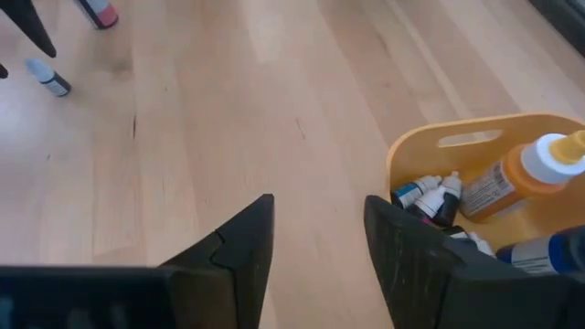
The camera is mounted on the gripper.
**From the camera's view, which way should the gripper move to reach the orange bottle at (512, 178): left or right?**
Right

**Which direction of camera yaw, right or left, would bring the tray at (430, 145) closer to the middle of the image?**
Right

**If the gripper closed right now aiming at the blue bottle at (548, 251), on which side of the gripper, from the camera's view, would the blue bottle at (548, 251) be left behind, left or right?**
Right

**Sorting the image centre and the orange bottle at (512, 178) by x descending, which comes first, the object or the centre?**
The object

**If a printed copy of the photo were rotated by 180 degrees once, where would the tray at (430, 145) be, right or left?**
Left

